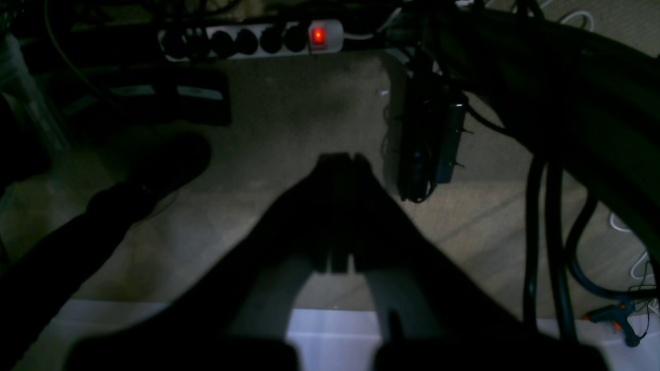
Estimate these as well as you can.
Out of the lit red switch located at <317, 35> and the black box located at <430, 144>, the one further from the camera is the black box.
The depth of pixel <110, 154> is 27.9 inches.
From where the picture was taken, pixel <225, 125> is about 25.7 inches away.
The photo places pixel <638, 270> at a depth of 36.4 inches.
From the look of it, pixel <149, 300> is 41.7 inches from the camera.
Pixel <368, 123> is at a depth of 25.4 inches.
